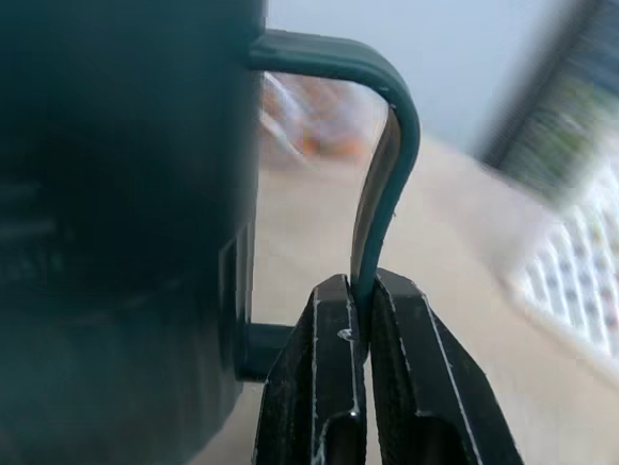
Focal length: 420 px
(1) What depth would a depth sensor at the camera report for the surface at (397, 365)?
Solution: About 6.5 centimeters.
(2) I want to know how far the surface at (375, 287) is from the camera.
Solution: About 8.5 centimeters.
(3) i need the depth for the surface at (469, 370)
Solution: About 6.4 centimeters.
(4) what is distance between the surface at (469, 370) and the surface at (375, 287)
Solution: About 2.6 centimeters.
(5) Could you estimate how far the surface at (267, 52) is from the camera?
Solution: About 6.5 centimeters.
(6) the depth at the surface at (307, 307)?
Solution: About 7.7 centimeters.
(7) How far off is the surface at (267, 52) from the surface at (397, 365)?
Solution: About 5.2 centimeters.
